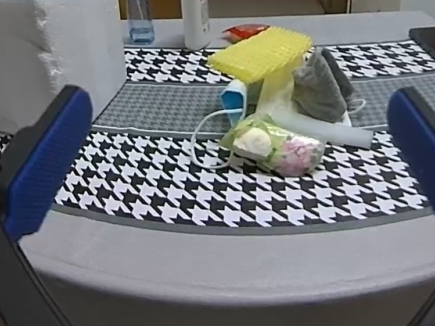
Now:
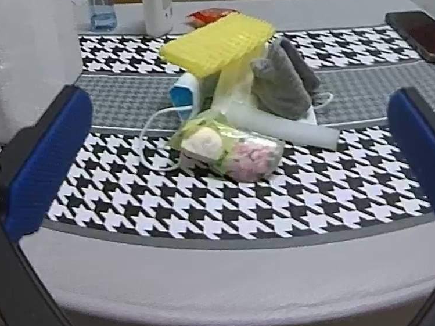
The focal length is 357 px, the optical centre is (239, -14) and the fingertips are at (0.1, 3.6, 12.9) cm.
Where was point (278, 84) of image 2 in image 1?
[319, 89]
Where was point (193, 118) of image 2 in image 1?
[243, 120]
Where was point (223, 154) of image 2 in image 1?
[272, 151]
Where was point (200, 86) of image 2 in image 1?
[247, 92]
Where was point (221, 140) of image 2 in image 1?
[270, 139]
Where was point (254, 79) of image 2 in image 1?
[294, 86]
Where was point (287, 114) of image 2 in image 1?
[325, 118]
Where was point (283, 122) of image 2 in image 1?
[322, 125]
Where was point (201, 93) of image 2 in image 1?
[248, 99]
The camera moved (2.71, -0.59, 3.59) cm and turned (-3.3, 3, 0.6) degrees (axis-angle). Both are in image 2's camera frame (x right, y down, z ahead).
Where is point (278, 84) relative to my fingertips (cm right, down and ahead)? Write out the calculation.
In image 1: (319, 89)
Lens distortion: too large to triangulate
Depth by eye ≈ 31.8 cm
Right of the camera ≈ 3.6 cm
Down from the camera ≈ 9.0 cm
Offset = (right, down, depth) - fingertips = (3.6, 9.0, 31.8) - (0.1, 3.6, 12.9) = (3.5, 5.4, 18.9) cm
Between the fingers? no
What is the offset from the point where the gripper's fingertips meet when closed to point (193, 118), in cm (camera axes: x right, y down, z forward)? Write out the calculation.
In image 1: (243, 120)
Lens distortion: too large to triangulate
Depth by eye ≈ 29.2 cm
Right of the camera ≈ -3.9 cm
Down from the camera ≈ 11.4 cm
Offset = (right, down, depth) - fingertips = (-3.9, 11.4, 29.2) - (0.1, 3.6, 12.9) = (-4.0, 7.8, 16.3) cm
Between the fingers? no
